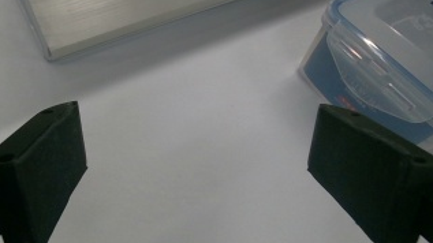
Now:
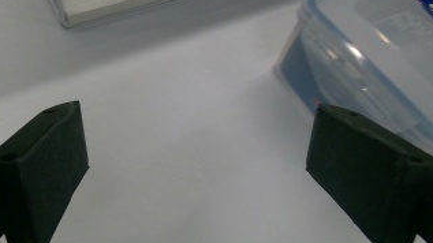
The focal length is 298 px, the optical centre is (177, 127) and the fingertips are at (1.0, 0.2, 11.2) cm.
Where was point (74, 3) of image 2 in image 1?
[57, 37]
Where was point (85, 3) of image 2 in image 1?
[69, 36]
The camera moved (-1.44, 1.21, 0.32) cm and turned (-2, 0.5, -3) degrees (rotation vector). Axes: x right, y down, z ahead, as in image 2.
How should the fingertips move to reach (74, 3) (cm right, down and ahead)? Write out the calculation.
In image 1: (57, 37)
Lens distortion: small
With the camera's turn undone = (57, 37) rotated by (2, -0.5, 3) degrees = (58, 19)
Shift in x = 58 - 74 = -16 px
Pixels from centre = 58 - 177 = -119 px
Depth = (focal length × move right - pixels from centre × move ahead) / shift = (298 × (-1.44) - (-119) × 0.32) / (-16) = (-429.12 - (-38.08)) / (-16) = -391.04 / (-16) = 24.4 cm
Right of the camera = (x - centre x) × depth / focal length = (74 - 177) × 24.4 / 298 = -8.4 cm
Down from the camera = (y - centre y) × depth / focal length = (3 - 127) × 24.4 / 298 = -10.2 cm
Offset = (right, down, depth) - fingertips = (-8.4, -10.2, 24.4) - (1.0, 0.2, 11.2) = (-9.4, -10.4, 13.2) cm
Between the fingers? no
